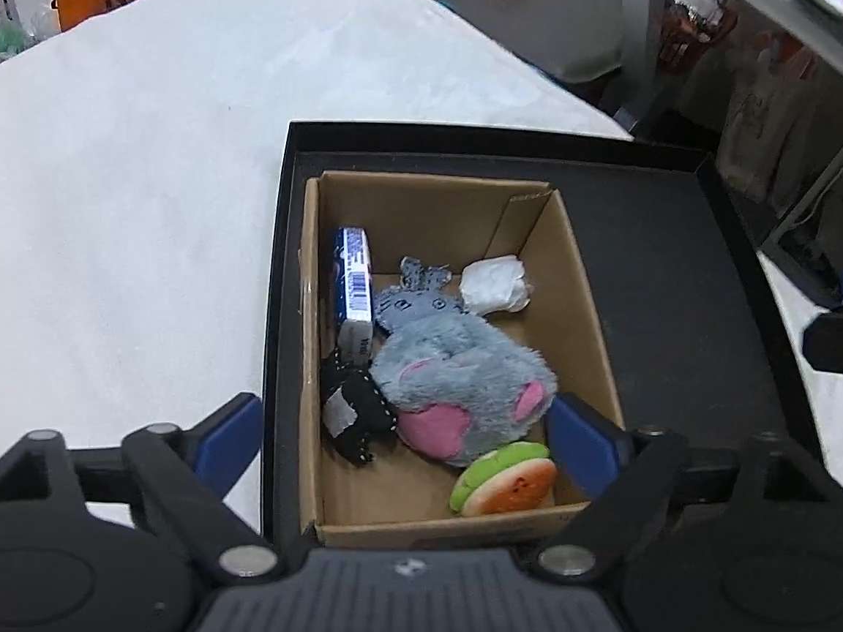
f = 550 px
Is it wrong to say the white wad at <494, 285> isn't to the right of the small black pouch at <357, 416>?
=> yes
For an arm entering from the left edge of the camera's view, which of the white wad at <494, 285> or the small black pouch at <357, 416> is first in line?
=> the small black pouch
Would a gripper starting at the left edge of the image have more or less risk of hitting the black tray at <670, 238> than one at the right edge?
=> less
